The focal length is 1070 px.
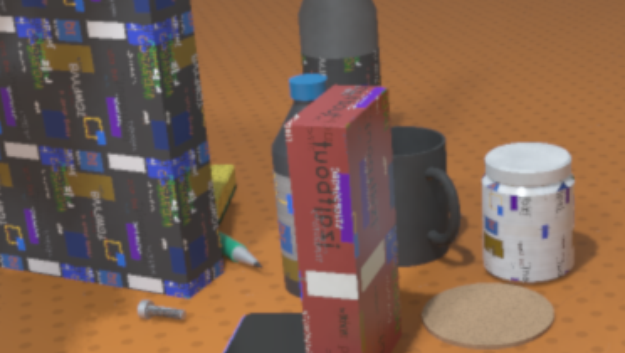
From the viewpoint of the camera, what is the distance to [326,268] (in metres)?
0.700

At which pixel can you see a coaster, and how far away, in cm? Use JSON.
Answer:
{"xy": [488, 316], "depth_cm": 81.1}

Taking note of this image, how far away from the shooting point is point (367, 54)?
1.014 metres

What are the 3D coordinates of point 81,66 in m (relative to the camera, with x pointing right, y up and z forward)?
(-0.179, 0.086, 0.861)

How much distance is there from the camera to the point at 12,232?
96.4 cm

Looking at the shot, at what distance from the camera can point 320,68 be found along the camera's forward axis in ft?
3.333

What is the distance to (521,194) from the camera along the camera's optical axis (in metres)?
0.833

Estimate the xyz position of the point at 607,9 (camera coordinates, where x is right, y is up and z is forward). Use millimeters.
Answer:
(513, 292, 1827)

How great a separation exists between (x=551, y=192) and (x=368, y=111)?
0.687 feet

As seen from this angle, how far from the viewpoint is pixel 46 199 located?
3.053 ft

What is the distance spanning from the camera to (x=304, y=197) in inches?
27.07

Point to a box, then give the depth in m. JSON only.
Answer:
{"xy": [345, 236], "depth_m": 0.687}

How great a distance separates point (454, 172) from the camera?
1126mm
